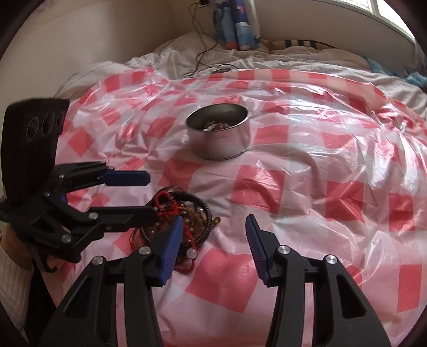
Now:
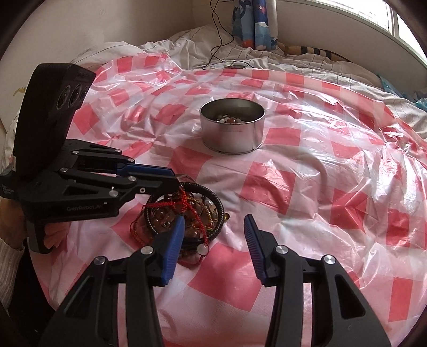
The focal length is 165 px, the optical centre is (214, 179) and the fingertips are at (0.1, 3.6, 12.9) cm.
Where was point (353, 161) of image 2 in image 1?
[345, 149]
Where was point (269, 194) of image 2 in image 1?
[259, 196]
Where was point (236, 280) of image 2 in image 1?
[230, 283]
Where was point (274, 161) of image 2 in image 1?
[263, 161]
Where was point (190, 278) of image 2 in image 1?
[187, 284]
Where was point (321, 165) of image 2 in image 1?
[311, 159]
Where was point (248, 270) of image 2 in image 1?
[241, 273]
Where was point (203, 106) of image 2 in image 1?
[189, 117]
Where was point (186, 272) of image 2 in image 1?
[182, 278]
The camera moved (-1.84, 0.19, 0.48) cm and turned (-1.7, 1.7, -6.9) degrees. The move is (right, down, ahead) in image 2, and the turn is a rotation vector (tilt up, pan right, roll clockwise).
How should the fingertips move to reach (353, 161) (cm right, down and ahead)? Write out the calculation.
Same point in image 1: (345, 149)
Lens distortion: too large to triangulate
Depth ≈ 17.6 cm
Right of the camera ≈ 20.3 cm
Down from the camera ≈ -2.6 cm
From the fingertips = (right, down, depth) − fingertips = (20.3, -2.6, 17.6) − (0.1, 3.6, 12.9) = (20.2, -6.2, 4.7) cm
Between the fingers? no
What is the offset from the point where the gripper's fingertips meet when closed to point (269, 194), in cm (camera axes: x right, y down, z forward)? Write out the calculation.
Same point in image 1: (259, 196)
Lens distortion: too large to triangulate
Depth ≈ 17.4 cm
Right of the camera ≈ 6.1 cm
Down from the camera ≈ 1.7 cm
From the fingertips = (right, down, depth) − fingertips = (6.1, 1.7, 17.4) − (0.1, 3.6, 12.9) = (6.0, -1.9, 4.5) cm
Between the fingers? no
